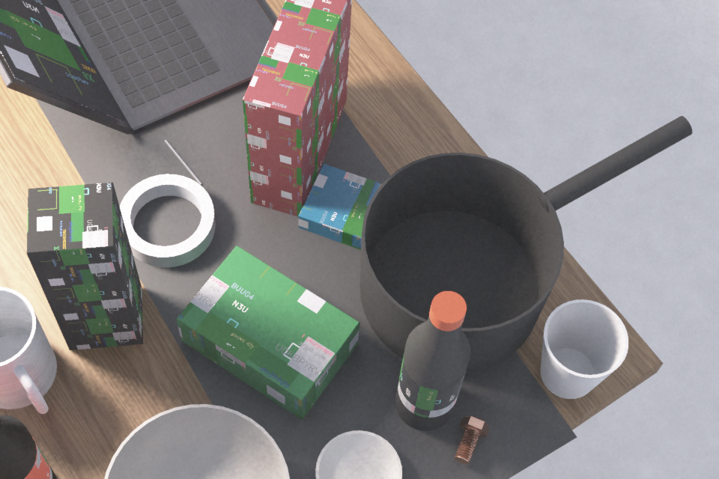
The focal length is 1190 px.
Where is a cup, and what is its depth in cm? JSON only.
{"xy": [581, 347], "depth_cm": 124.0}
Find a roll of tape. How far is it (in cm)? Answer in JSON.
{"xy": [166, 188], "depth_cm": 130.6}
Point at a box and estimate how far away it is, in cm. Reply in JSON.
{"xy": [296, 101], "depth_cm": 114.4}
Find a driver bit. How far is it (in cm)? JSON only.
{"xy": [183, 162], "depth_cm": 133.6}
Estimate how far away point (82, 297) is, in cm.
112.4
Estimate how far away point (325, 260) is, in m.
1.288
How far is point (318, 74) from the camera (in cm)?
116.4
